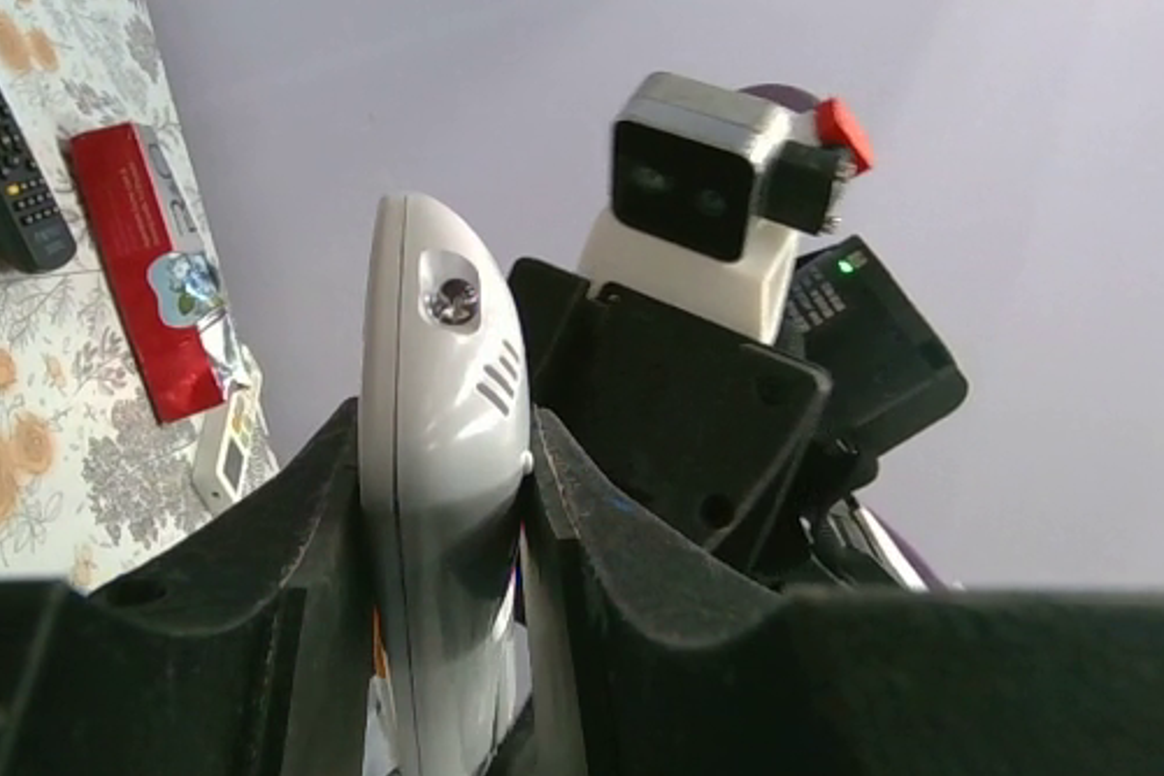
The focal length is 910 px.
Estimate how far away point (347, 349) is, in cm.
80.4
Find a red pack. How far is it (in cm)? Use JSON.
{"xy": [156, 259], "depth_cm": 55.9}
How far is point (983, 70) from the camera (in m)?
0.743
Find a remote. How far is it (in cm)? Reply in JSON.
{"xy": [10, 200], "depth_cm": 43.1}
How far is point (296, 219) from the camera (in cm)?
80.5
